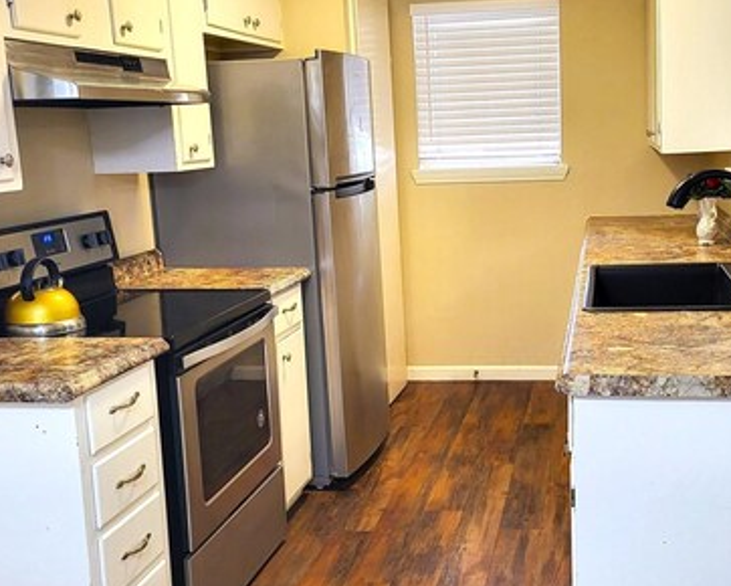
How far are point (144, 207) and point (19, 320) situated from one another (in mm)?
1128

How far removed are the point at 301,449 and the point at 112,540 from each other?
1.39 meters

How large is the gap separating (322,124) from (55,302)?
1284mm

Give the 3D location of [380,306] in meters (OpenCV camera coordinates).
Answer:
(0.07, 0.06, 4.10)

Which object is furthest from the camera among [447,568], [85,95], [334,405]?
[334,405]

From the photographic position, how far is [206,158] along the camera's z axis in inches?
136

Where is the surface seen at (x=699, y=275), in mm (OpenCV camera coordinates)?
(1136, -59, 3021)

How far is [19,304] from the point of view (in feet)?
8.34

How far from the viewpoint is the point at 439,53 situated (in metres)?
4.92

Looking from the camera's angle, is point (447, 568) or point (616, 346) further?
point (447, 568)

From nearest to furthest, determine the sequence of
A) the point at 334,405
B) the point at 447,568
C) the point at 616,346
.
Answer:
1. the point at 616,346
2. the point at 447,568
3. the point at 334,405

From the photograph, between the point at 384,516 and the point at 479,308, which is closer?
the point at 384,516

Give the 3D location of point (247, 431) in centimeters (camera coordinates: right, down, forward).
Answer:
(-37, 44, 295)

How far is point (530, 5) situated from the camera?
4769mm

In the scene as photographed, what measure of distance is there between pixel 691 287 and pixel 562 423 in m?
1.43

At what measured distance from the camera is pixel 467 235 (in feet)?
16.5

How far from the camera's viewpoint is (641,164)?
4.71 m

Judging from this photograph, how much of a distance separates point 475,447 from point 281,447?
1.12 meters

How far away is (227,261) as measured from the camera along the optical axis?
3615mm

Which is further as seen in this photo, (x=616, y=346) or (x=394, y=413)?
(x=394, y=413)

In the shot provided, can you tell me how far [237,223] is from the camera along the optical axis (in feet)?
11.8

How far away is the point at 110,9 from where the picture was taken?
2.84 meters

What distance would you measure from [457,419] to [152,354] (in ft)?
7.89
